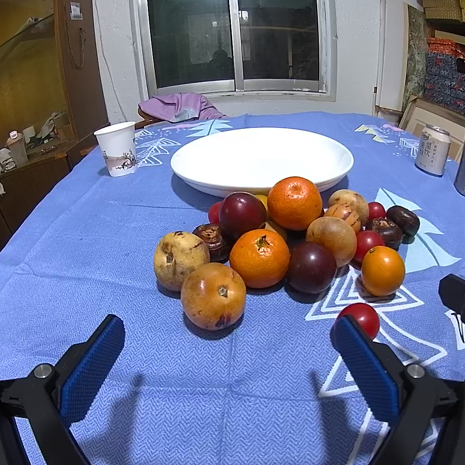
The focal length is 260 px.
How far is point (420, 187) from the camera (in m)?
0.324
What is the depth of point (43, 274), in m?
0.217
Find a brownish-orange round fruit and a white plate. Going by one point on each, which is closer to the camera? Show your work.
Brownish-orange round fruit: pixel (259, 256), depth ≈ 18.0 cm
White plate: pixel (250, 160), depth ≈ 39.1 cm
Comparison: 18.0 < 39.1
Closer: brownish-orange round fruit
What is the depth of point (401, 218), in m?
0.219
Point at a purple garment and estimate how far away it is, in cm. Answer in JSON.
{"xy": [176, 107], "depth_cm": 108.1}
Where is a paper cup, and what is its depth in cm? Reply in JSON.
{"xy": [116, 139], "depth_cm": 35.9}
